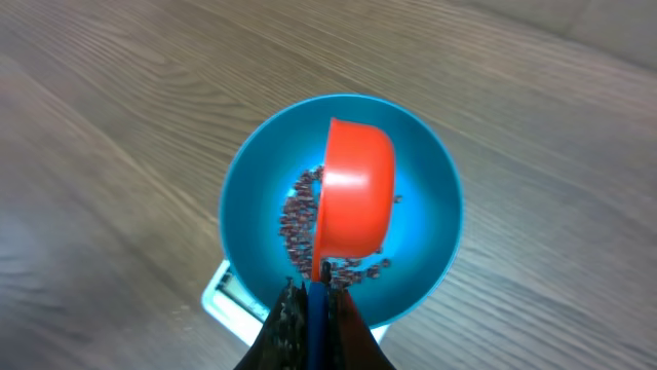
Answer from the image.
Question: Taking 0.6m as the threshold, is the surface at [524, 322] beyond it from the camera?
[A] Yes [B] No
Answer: [B]

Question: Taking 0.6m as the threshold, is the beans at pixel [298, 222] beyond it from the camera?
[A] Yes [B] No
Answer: [B]

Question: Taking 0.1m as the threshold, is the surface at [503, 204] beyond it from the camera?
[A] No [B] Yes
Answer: [B]

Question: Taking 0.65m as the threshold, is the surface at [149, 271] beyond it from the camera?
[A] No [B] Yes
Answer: [A]

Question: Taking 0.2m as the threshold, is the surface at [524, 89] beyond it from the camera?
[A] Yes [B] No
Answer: [A]

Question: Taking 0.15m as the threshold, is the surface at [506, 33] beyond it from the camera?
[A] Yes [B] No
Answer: [A]

